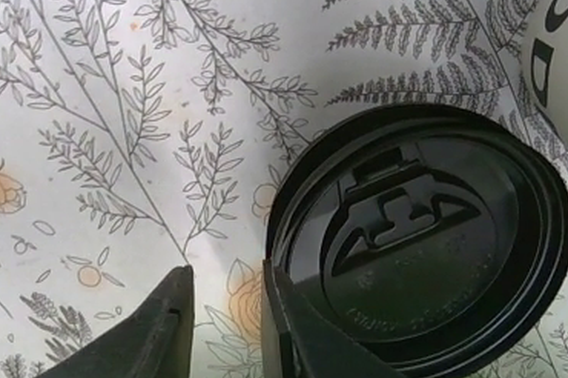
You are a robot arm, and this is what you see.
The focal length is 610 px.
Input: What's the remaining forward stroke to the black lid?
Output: 29 millimetres
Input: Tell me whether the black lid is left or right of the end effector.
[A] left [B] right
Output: [B] right
